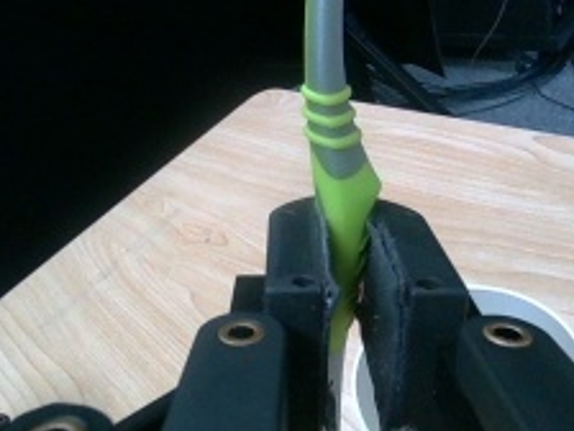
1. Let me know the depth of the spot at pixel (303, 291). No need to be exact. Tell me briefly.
The estimated depth of the spot at pixel (303, 291) from the camera is 8 cm.
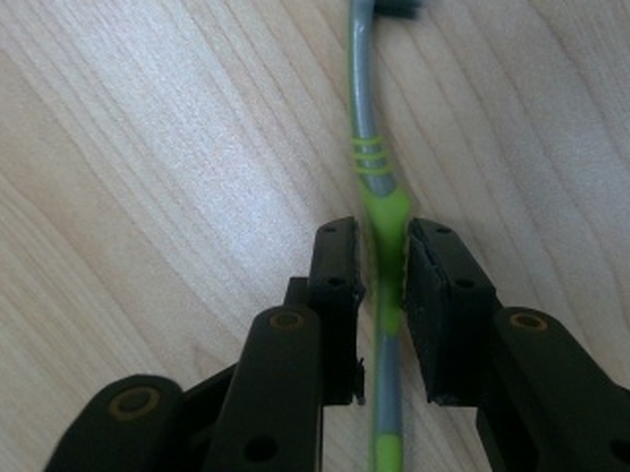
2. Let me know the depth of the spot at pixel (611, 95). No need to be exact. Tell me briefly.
The estimated depth of the spot at pixel (611, 95) from the camera is 10 cm.
